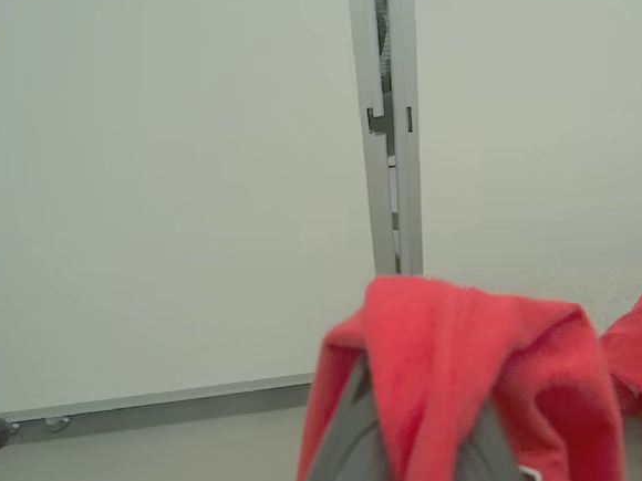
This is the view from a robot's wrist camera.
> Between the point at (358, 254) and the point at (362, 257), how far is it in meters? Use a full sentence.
The point at (362, 257) and the point at (358, 254) sit about 0.008 m from each other.
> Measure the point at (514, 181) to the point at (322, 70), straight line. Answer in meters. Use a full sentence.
The 3D distance between the point at (514, 181) and the point at (322, 70) comes to 0.328 m.
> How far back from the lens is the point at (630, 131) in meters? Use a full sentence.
The depth at the point at (630, 131) is 0.783 m.
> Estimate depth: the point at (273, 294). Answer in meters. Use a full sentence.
Measured from the camera, the point at (273, 294) is 0.872 m away.
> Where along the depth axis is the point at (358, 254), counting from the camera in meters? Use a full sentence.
The range from the camera to the point at (358, 254) is 0.852 m.
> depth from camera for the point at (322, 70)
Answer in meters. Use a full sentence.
The picture puts the point at (322, 70) at a depth of 0.763 m.
